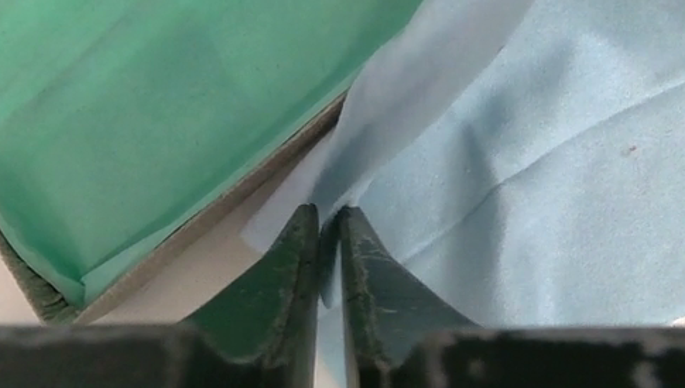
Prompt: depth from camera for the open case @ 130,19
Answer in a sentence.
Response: The open case @ 130,19 appears at a camera distance of 17.4 centimeters.

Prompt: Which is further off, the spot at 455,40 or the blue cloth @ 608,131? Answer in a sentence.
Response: Comparing the blue cloth @ 608,131 and the spot at 455,40, the more distant object is the blue cloth @ 608,131.

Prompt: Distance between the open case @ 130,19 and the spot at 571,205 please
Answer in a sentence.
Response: The segment joining the open case @ 130,19 and the spot at 571,205 has a length of 13.2 centimeters.

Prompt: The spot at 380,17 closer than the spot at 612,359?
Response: No

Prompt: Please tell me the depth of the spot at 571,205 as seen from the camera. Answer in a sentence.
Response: From the viewpoint of this photo, the spot at 571,205 is 15.0 centimeters away.

